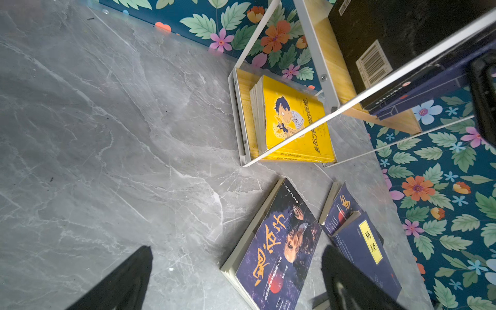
Question: In a selfie-style mirrored version of this photo, is the black-backed book at x=376, y=40 on the right side?
A. no
B. yes
Answer: A. no

Question: In standard image coordinates, is the x value of the black-backed book at x=376, y=40 greater than half the image width?
A. yes
B. no
Answer: A. yes

Question: Measuring in pixels up from the bottom edge of the photo, is the black-backed book at x=376, y=40 at a greater height than the yellow cartoon-boy book at x=292, y=118?
A. no
B. yes
Answer: B. yes

Question: For a time-of-flight sensor at the lens, would the black-backed book at x=376, y=40 or the yellow cartoon-boy book at x=292, y=118 return its echo later? Pick the black-backed book at x=376, y=40 or the yellow cartoon-boy book at x=292, y=118.
A. the black-backed book
B. the yellow cartoon-boy book
Answer: B. the yellow cartoon-boy book

